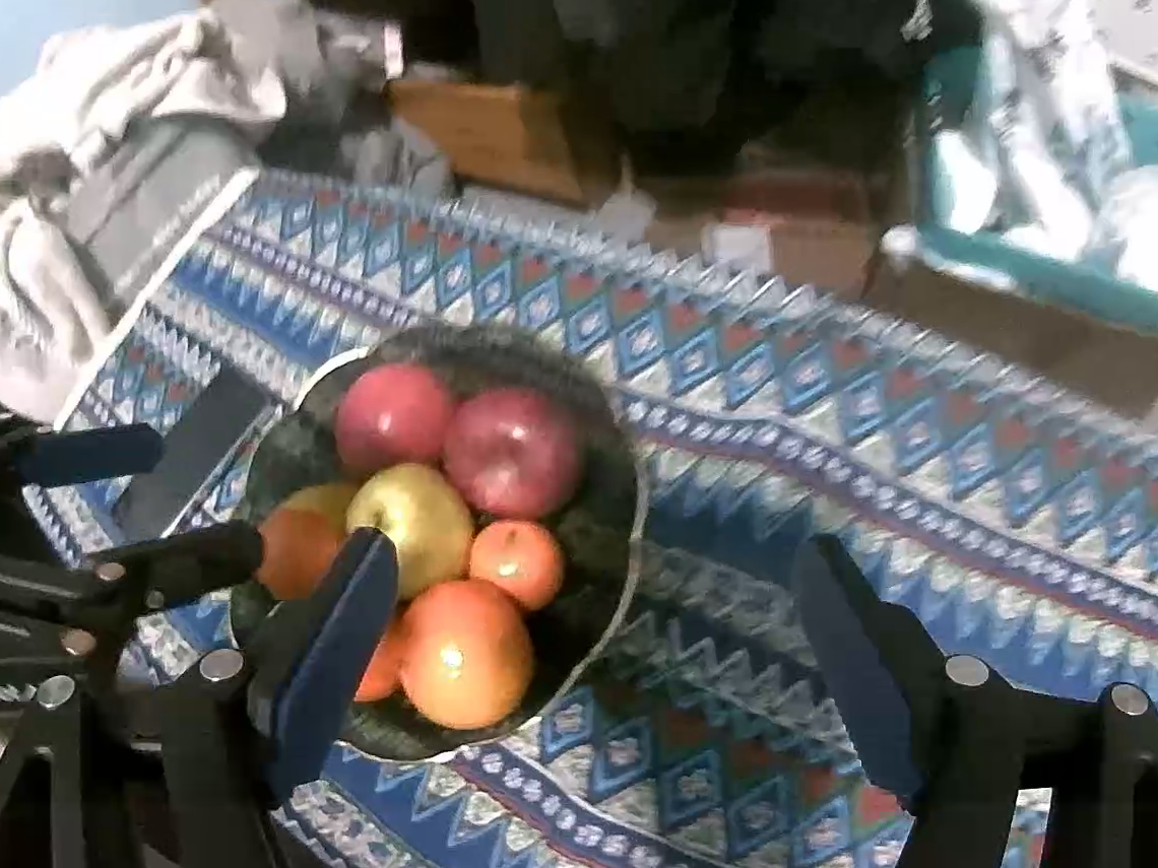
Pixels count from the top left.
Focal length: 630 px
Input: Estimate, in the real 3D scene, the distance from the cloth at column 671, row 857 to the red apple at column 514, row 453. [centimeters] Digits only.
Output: 20.5
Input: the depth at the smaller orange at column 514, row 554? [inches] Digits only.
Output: 11.3
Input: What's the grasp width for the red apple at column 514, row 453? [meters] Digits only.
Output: 0.071
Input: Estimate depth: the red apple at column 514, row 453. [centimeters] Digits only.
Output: 29.7
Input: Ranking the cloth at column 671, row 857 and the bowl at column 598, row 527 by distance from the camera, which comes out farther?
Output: bowl
